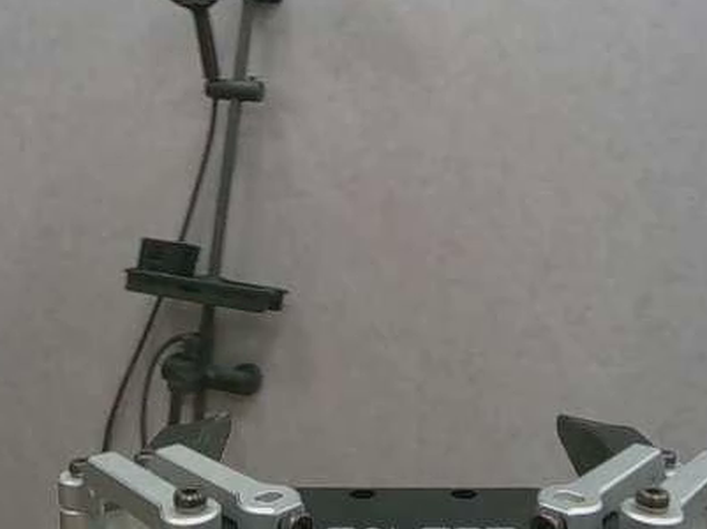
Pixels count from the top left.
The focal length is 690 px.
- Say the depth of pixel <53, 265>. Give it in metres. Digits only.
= 1.43
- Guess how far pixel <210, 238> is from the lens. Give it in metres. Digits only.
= 1.33
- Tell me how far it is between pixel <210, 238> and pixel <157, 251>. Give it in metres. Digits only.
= 0.13
